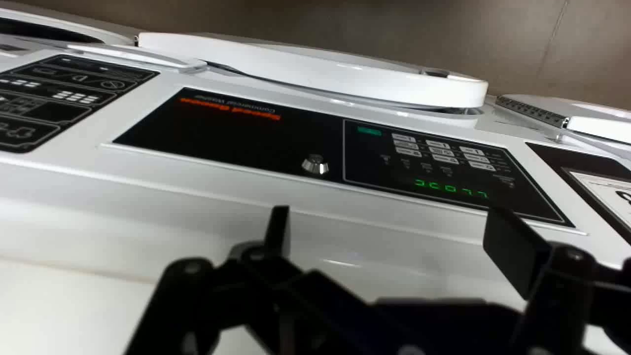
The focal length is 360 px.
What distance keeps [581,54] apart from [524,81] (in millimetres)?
108

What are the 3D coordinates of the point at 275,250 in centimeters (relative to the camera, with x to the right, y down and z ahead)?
(-1.4, 2.4, 12.2)

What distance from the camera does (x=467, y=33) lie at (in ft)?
2.283

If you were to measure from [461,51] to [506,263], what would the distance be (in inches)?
26.24

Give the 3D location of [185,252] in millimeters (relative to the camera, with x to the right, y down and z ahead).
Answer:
(-63, 35, 173)

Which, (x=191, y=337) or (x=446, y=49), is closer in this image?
(x=191, y=337)

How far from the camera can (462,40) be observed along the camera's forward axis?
70.1cm

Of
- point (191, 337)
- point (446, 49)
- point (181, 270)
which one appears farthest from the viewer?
point (446, 49)

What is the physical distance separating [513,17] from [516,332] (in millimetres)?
765

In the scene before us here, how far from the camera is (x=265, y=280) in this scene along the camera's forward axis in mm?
102

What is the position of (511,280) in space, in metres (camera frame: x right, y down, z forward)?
(0.073, 0.039, 0.137)

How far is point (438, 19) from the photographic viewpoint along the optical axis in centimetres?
68.9

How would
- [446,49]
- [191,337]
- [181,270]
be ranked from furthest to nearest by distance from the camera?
[446,49]
[181,270]
[191,337]

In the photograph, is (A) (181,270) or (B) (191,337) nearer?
(B) (191,337)

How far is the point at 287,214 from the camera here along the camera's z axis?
148mm

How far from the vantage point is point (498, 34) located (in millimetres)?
694

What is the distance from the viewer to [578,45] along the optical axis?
694 mm

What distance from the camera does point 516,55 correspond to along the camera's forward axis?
0.707 meters

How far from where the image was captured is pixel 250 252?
115 millimetres

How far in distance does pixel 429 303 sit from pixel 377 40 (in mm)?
688

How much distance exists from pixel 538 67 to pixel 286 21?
1.652 ft

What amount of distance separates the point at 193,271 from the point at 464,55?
0.739 m

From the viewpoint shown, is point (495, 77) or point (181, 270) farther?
point (495, 77)
